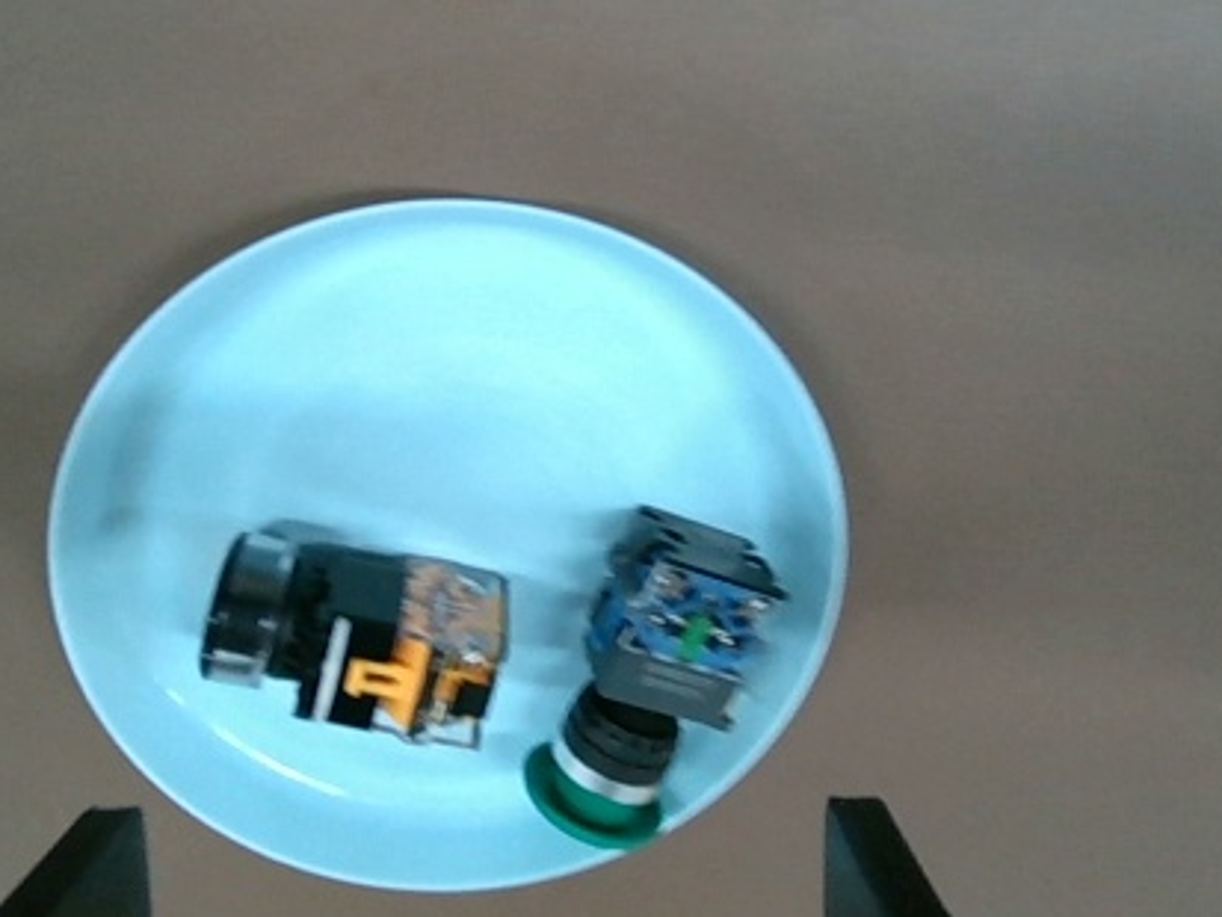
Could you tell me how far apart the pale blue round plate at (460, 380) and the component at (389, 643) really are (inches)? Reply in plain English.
The pale blue round plate at (460, 380) and the component at (389, 643) are 2.5 inches apart.
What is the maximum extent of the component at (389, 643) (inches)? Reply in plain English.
Along its longest axis, the component at (389, 643) measures 2.5 inches.
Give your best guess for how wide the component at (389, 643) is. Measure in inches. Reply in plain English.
The component at (389, 643) has a width of 1.6 inches.
